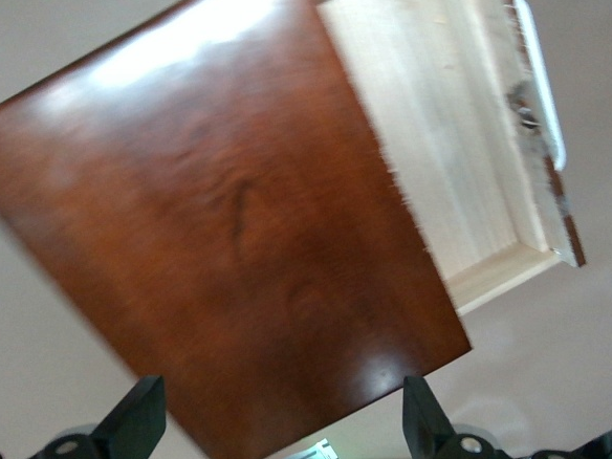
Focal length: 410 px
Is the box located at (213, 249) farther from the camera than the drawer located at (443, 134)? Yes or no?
no
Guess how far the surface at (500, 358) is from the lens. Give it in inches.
24.8 in
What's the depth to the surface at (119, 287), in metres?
0.298 m
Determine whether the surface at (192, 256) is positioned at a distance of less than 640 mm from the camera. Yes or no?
yes
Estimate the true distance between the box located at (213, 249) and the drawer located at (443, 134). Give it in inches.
9.6 in
